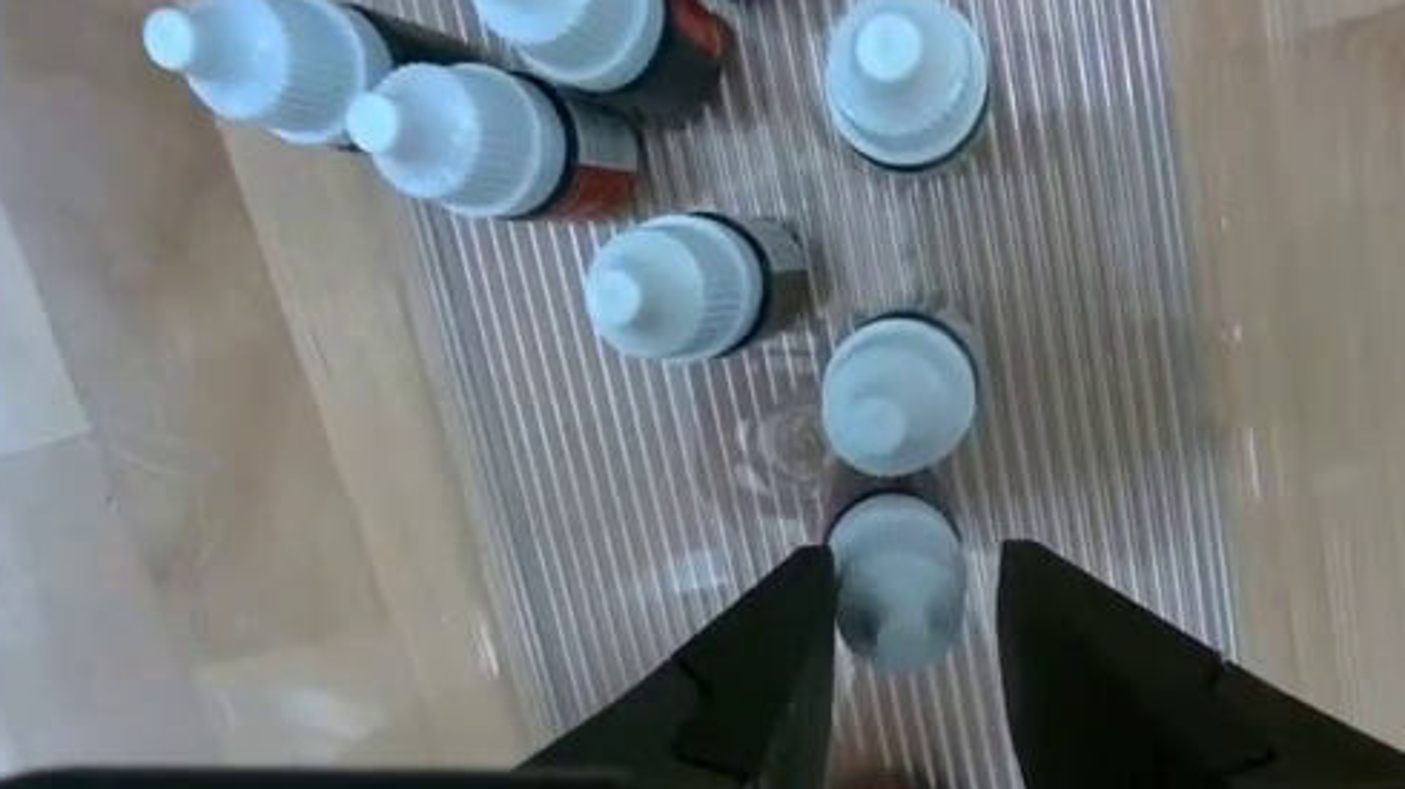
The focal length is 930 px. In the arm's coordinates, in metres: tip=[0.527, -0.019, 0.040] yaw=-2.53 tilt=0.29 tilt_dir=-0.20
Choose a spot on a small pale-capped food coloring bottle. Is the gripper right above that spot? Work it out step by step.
Small pale-capped food coloring bottle: pixel (898, 569)
Where the gripper would land: (925, 587)
Gap right in the picture ≈ -0.002 m
Gap up in the picture ≈ 0.005 m
Picture right, in the arm's axes = (cos(yaw), sin(yaw)) = (cos(-2.53), sin(-2.53)) = (-0.819, -0.574)
Picture up, in the arm's axes = (-sin(yaw), cos(yaw)) = (0.574, -0.819)
Move = gap right * picture right + gap up * picture up = -0.002 * (-0.819, -0.574) + 0.005 * (0.574, -0.819) = (0.005, -0.003) m
Target = tip + move = (0.527, -0.019) + (0.005, -0.003) = (0.532, -0.022) m
Distance to move = sqrt(0.005^2 + (-0.003)^2) = 0.006 m
Lined up (within 0.02 m)? 0.006 < 0.02, so yes
